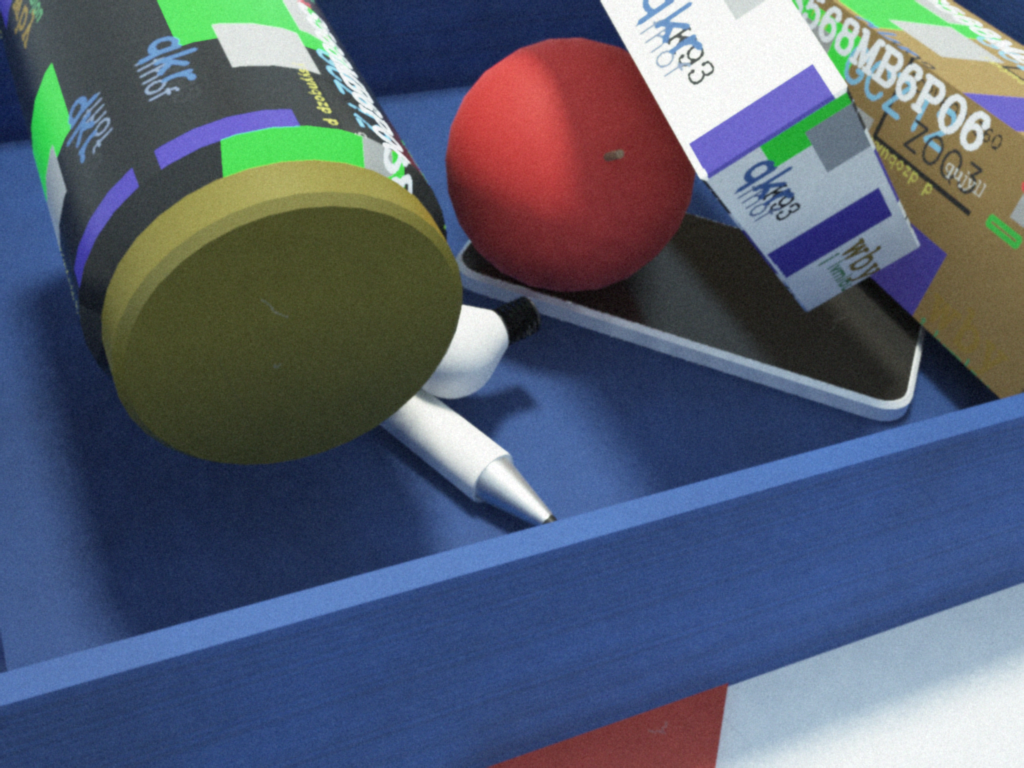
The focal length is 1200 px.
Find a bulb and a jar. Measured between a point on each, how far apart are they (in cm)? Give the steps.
Bulb: pixel (482, 346), depth ≈ 32.9 cm
Jar: pixel (233, 220), depth ≈ 22.8 cm
Difference in the image plane ≈ 4.9 cm
Depth difference = 32.9 - 22.8 = 10.1 cm
Total distance = sqrt(difference in the image plane^2 + depth difference^2) = sqrt(4.9^2 + 10.1^2) = 11.2 cm
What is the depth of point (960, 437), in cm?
26.3
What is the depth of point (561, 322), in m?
0.393
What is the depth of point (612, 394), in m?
0.369
